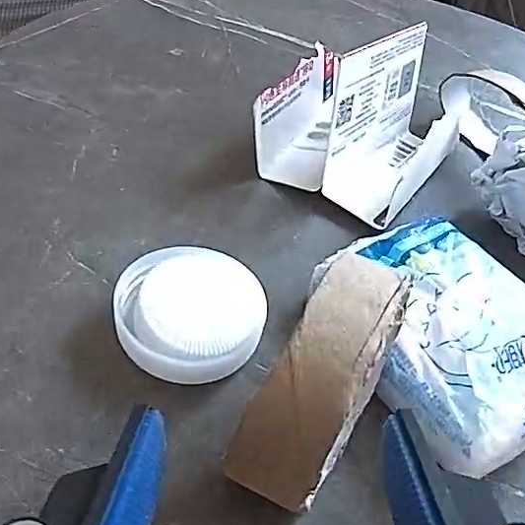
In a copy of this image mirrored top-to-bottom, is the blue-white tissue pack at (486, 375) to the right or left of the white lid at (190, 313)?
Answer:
right
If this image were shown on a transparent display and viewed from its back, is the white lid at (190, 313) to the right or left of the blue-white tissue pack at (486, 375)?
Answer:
right
